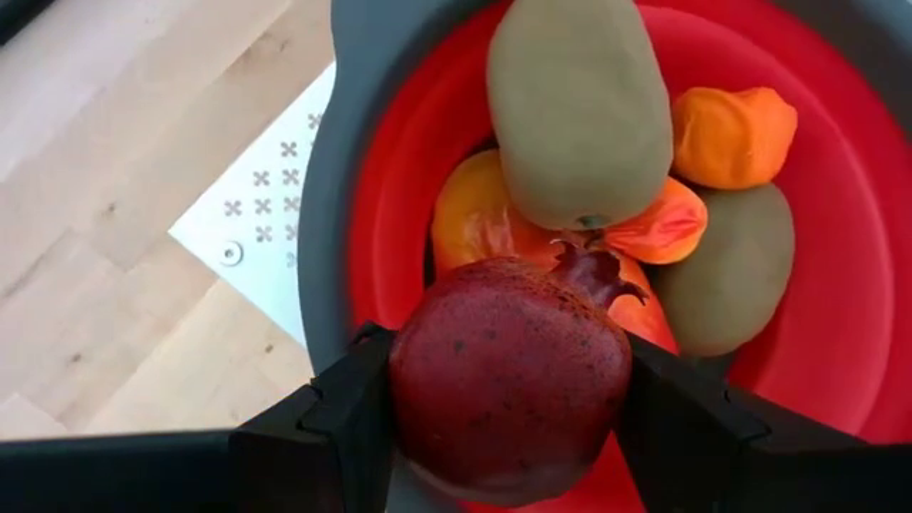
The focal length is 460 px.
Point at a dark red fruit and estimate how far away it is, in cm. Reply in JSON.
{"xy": [509, 374], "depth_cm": 7.8}
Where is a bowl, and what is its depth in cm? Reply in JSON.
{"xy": [841, 355], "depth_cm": 15.9}
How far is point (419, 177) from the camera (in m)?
0.14
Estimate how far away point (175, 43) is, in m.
0.32
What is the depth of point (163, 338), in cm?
30.0
